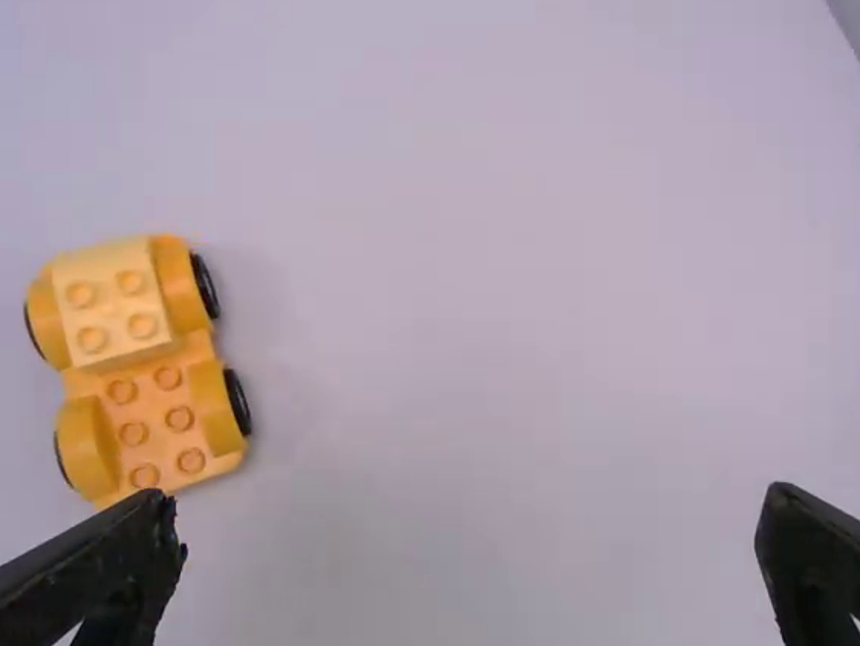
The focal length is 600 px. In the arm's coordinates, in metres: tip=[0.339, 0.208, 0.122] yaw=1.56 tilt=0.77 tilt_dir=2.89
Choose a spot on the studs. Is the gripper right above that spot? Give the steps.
Studs: pixel (130, 280)
Going straight down, the gripper lands at: (382, 496)
Gap right in the picture ≈ -0.092 m
Gap up in the picture ≈ 0.073 m
Picture right, in the arm's axes = (cos(yaw), sin(yaw)) = (cos(1.56), sin(1.56)) = (0.011, 1.000)
Picture up, in the arm's axes = (-sin(yaw), cos(yaw)) = (-1.000, 0.011)
Move = gap right * picture right + gap up * picture up = -0.092 * (0.011, 1.000) + 0.073 * (-1.000, 0.011) = (-0.074, -0.091) m
New position = tip + move = (0.339, 0.208) + (-0.074, -0.091) = (0.265, 0.117) m
Distance to move = sqrt((-0.074)^2 + (-0.091)^2) = 0.117 m
Lined up (within 0.02 m)? 0.117 >= 0.02, so no
